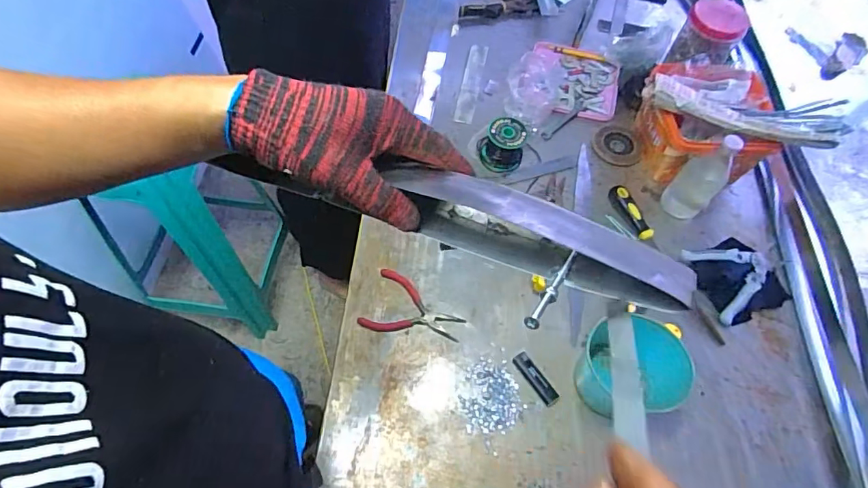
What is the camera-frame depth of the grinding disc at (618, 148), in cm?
93.3
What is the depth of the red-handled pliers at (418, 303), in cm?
75.2
